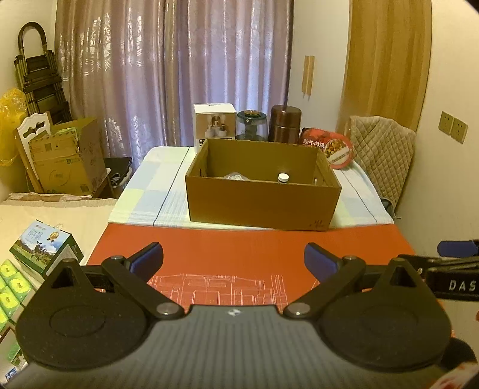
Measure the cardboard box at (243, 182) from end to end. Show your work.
True size ~ 32.5 cm
Endpoints: (185, 177), (340, 191)
Size in the image = sqrt((340 - 185)**2 + (191 - 177)**2) = 156 px
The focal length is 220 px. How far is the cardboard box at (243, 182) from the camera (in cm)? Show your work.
Depth = focal length * true size / size in the image = 220 * 32.5 / 156 = 45.8 cm
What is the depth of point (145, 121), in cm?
158.1
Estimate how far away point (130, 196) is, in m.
0.588
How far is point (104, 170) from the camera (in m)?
1.278
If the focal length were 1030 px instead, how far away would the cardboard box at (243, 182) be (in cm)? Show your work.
Depth = focal length * true size / size in the image = 1030 * 32.5 / 156 = 214.6 cm
